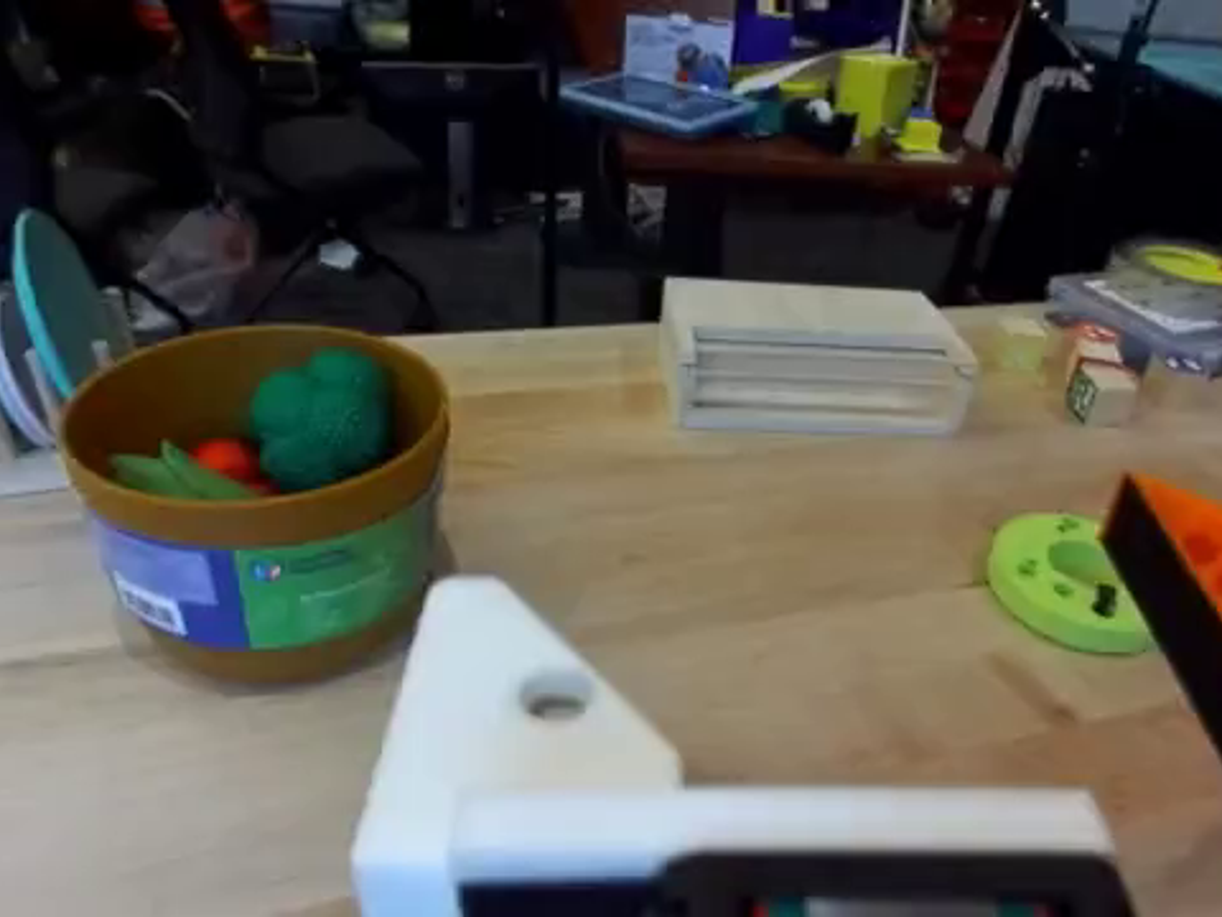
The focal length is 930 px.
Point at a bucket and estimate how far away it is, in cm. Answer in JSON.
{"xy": [271, 584], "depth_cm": 33.1}
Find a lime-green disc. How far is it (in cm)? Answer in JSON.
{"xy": [1052, 576], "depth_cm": 45.0}
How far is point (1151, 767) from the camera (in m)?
0.382
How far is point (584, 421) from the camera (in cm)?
56.4
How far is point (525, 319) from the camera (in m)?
2.729
